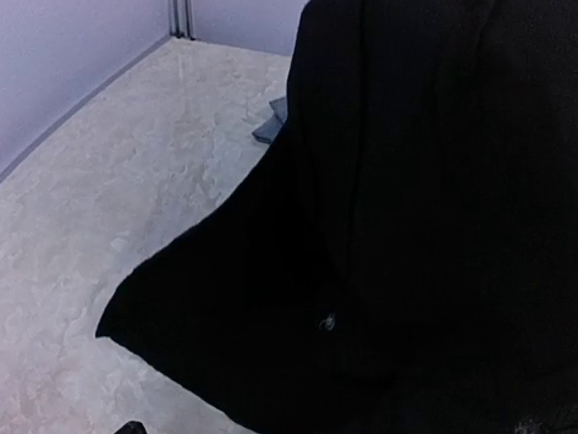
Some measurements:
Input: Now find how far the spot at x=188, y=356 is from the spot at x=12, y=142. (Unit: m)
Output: around 0.385 meters
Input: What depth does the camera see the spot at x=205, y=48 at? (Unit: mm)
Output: around 646 millimeters
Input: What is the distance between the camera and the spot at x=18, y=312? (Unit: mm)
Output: around 323 millimeters
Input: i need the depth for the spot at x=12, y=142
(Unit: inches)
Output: around 18.6 inches
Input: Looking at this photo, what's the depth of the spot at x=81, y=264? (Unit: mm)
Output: around 360 millimeters
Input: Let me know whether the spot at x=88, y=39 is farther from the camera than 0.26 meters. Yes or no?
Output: yes
